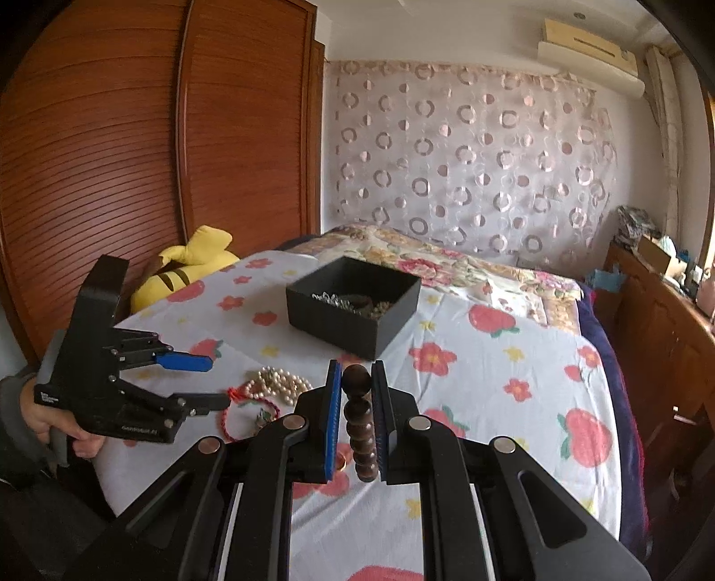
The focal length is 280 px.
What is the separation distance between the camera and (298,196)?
4.425 feet

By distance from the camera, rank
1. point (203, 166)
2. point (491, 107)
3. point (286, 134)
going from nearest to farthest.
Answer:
point (203, 166) → point (286, 134) → point (491, 107)

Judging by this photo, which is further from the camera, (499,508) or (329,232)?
(329,232)

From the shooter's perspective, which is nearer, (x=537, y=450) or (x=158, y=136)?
(x=537, y=450)

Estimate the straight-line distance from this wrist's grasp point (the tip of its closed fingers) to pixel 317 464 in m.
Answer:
0.065

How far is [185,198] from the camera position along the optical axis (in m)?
0.770

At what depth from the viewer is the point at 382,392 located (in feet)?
0.310

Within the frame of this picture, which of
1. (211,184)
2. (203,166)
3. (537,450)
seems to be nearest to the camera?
(537,450)

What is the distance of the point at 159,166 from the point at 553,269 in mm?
2407

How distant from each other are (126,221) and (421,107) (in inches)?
78.63

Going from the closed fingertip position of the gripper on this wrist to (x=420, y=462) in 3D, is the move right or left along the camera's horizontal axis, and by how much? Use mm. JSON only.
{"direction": "right", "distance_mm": 17}

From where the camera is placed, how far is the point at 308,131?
1213mm

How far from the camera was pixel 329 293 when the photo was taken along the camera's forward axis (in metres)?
0.400

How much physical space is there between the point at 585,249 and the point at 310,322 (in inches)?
85.08

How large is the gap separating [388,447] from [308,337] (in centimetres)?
27.2

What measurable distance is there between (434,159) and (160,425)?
2151mm

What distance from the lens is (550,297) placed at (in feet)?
3.203

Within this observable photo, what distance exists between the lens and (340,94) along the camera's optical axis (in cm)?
183.7

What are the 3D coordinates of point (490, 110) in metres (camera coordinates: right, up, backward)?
(0.957, 1.357, -1.433)

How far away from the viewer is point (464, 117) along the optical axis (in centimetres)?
155.0

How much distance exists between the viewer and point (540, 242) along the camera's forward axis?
5.548ft

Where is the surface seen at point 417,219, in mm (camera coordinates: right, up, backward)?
(486, 658, -2097)

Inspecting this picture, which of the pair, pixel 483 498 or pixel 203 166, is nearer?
pixel 483 498

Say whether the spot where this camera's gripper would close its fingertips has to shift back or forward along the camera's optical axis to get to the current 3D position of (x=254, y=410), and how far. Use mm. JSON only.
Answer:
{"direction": "forward", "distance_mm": 104}

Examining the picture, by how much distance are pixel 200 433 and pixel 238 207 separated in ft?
3.384

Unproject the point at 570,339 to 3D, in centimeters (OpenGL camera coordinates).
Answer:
(33.1, -5.8, -32.7)

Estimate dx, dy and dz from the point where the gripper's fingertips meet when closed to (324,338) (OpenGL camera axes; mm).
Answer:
(-39, -7, -195)
